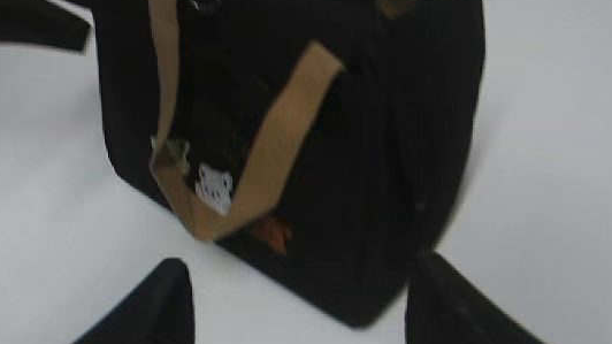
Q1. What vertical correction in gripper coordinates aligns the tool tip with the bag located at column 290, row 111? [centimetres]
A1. 2.1 cm down

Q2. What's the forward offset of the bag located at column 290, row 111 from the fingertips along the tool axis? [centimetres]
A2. 20.6 cm

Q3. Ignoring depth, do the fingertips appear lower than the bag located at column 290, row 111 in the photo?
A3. yes

